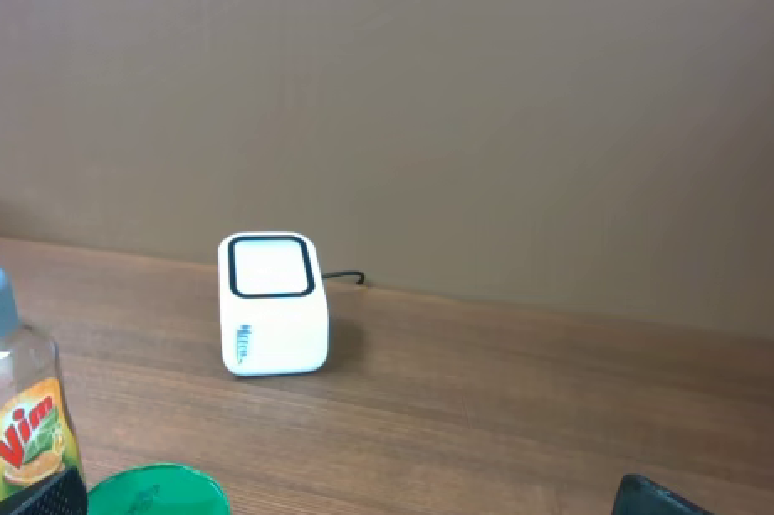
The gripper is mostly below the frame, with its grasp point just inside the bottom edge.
What is the depth value of the white scanner? (in inches) Format: JSON
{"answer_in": 17.6}

does the gripper need to shift left to line up with the white scanner
Format: JSON
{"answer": true}

